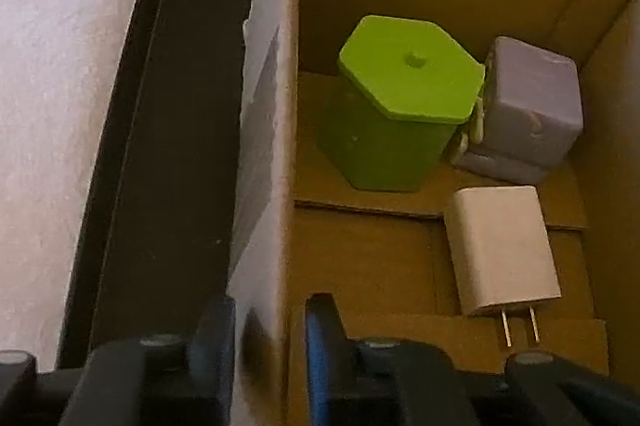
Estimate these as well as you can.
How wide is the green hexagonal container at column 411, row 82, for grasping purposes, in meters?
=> It's about 0.048 meters across.
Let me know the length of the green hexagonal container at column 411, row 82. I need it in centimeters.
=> I'd put the green hexagonal container at column 411, row 82 at 6.9 centimeters.
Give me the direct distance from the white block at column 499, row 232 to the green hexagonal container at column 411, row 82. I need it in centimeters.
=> About 6.6 centimeters, straight-line.
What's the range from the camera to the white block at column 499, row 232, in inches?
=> Approximately 9.9 inches.
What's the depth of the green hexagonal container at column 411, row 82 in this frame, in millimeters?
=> Around 248 millimeters.
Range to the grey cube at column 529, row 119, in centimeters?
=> The camera is 26.1 centimeters from the grey cube at column 529, row 119.
